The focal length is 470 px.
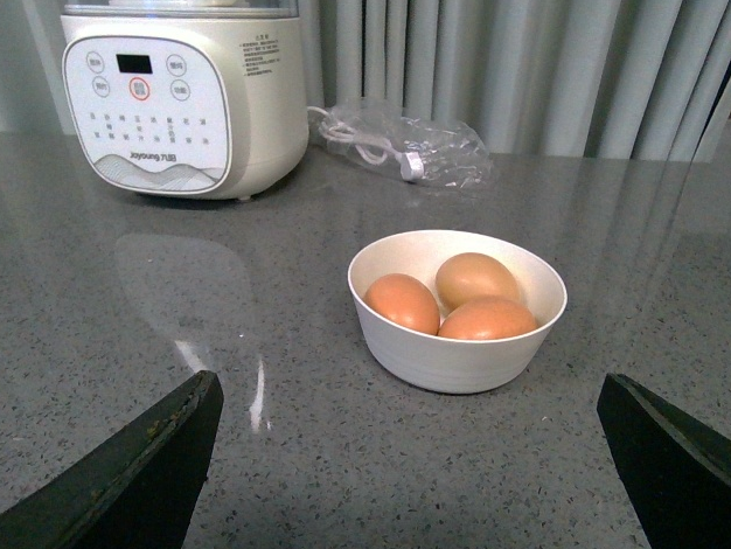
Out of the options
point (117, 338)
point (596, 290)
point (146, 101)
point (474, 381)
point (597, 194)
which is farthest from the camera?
point (597, 194)

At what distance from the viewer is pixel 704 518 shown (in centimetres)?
7.2

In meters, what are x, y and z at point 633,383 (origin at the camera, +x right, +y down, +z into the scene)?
(0.054, 0.022, 0.092)

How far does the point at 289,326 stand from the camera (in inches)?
11.60

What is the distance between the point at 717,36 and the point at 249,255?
2.013 ft

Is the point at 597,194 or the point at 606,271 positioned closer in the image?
the point at 606,271

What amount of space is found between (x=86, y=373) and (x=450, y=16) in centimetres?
56.2

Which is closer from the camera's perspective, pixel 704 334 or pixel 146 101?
pixel 704 334

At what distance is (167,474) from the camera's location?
3.11 inches

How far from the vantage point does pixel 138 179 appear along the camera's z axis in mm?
433

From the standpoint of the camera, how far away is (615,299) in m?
0.330

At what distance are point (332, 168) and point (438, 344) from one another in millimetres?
409

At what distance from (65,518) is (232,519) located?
0.140 meters

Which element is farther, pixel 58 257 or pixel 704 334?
pixel 58 257

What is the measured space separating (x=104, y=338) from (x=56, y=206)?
0.852 feet

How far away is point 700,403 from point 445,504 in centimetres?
15.5

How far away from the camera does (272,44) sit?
0.417 m

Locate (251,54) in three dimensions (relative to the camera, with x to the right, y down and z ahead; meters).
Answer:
(-0.097, -0.188, 0.398)

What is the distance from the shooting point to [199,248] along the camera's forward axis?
38.7 centimetres

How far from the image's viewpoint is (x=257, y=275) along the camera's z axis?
0.350m

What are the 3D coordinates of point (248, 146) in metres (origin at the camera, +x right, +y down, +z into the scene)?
(-0.107, -0.117, 0.425)

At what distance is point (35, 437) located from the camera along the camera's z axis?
0.216 metres

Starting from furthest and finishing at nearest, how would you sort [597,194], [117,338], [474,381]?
1. [597,194]
2. [117,338]
3. [474,381]
